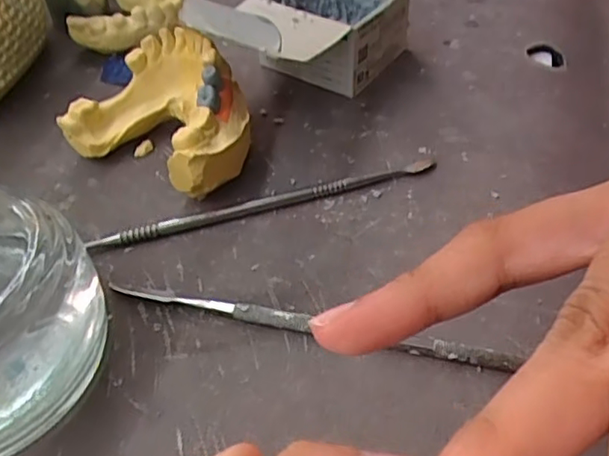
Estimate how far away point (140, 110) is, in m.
0.215
